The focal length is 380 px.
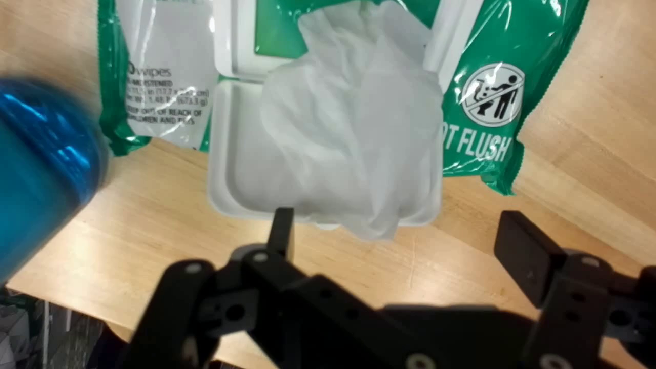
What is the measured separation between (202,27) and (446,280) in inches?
9.88

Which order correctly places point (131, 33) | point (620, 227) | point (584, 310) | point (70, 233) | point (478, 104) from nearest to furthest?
point (584, 310) < point (131, 33) < point (478, 104) < point (70, 233) < point (620, 227)

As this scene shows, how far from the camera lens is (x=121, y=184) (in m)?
0.247

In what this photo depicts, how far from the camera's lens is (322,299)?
0.089 meters

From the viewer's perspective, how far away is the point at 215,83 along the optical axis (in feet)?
0.549

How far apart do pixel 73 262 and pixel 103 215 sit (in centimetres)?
5.0

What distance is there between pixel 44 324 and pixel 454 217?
4.782ft

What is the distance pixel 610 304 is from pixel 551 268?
35 millimetres

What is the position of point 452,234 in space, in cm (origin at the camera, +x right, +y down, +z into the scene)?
(9.1, 3.7, 28.0)

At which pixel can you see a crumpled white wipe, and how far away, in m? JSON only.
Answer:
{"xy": [353, 118], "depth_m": 0.154}

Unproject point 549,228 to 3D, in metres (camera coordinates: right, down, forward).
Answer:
(0.165, 0.033, 0.282)

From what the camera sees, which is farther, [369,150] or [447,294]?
[447,294]

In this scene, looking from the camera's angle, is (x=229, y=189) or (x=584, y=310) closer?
(x=584, y=310)

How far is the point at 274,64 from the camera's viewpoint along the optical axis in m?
0.165

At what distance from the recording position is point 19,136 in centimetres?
18.4

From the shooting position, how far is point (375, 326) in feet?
0.263

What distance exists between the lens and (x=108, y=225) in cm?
26.1

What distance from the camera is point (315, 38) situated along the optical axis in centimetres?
14.5
